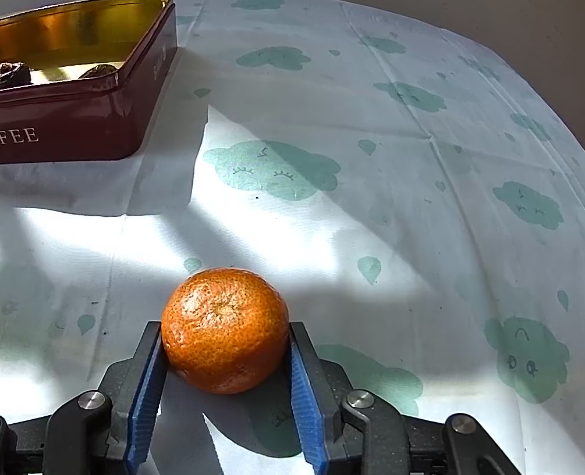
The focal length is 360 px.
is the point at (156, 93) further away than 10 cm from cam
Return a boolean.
True
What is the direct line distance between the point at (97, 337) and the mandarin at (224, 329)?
About 5.9 cm.
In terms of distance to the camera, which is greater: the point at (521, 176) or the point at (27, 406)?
The point at (521, 176) is more distant.
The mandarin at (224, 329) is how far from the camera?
It's about 9.7 cm away.
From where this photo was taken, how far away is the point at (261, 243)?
15.7 cm.
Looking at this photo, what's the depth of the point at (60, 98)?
Looks like 14.1 cm.
